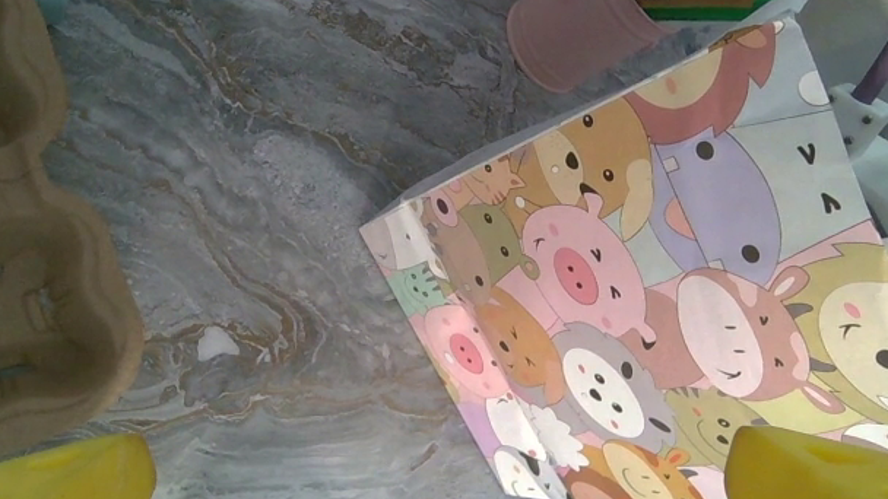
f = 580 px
### So that the arms' paths don't cross, which object should the right-hand arm in the image handle, the brown pulp cup carrier or the pink cup?
a) the brown pulp cup carrier b) the pink cup
b)

### Dragging the mouse pointer from the brown pulp cup carrier to the pink cup in this image, which way would it move, right or left?
a) left b) right
b)

### With +z pointing forward from the camera, does the brown pulp cup carrier have the greater z coordinate compared with the pink cup?
a) no b) yes
a)

